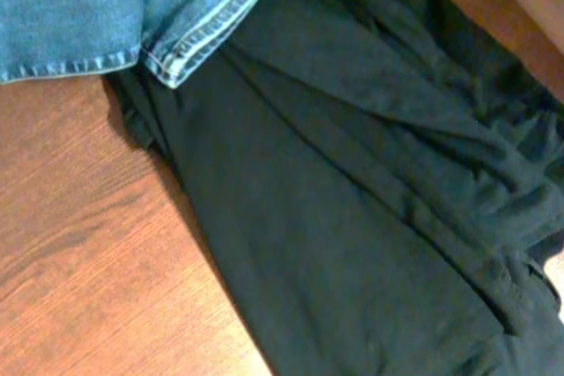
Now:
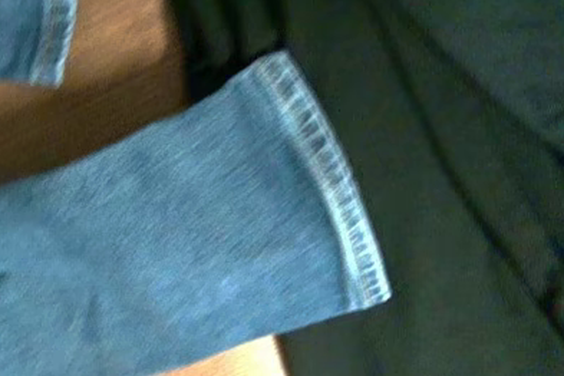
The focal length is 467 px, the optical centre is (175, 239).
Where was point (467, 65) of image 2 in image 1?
[294, 74]
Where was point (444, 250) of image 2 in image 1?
[323, 196]
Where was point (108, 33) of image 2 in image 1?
[71, 107]
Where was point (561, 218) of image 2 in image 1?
[397, 158]
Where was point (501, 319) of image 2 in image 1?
[381, 237]
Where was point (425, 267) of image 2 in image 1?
[314, 211]
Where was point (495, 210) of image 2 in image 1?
[349, 161]
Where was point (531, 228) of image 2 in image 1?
[378, 169]
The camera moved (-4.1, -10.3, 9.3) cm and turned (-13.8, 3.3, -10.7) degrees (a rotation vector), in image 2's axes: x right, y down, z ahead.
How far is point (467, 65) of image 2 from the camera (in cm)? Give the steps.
Match in image 1: (294, 74)
Lens distortion: small
With the camera's turn undone = (294, 74) rotated by (13.8, -3.3, 10.7) degrees = (321, -36)
Parallax in x = 321 - 467 = -146 px
Pixels from centre = 321 - 175 = 146 px
Depth = (focal length * move right - pixels from centre * move ahead) / parallax = (467 * (-4.1) - 146 * 9.3) / (-146) = (-1914.7 - 1357.8) / (-146) = -3272.5 / (-146) = 22.4 cm
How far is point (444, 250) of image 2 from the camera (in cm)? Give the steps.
Match in image 1: (323, 196)
Lens distortion: small
With the camera's turn undone = (323, 196) rotated by (13.8, -3.3, 10.7) degrees = (316, 107)
Parallax in y = 107 - 250 = -143 px
Pixels from centre = 107 - 239 = -132 px
Depth = (focal length * move down - pixels from centre * move ahead) / parallax = (467 * (-10.3) - (-132) * 9.3) / (-143) = (-4810.1 - (-1227.6)) / (-143) = -3582.5 / (-143) = 25.1 cm
